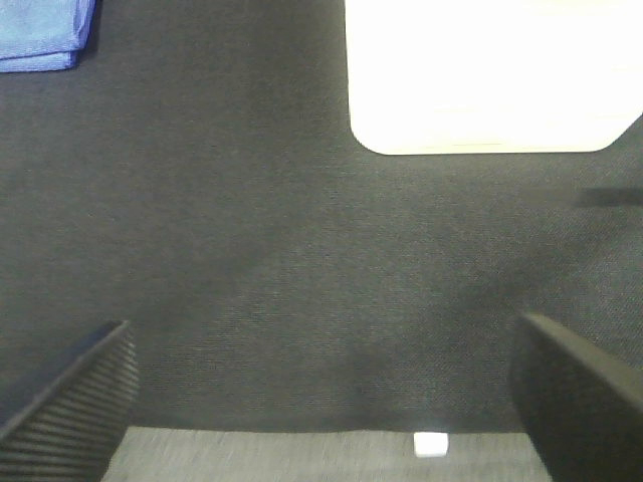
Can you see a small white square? yes
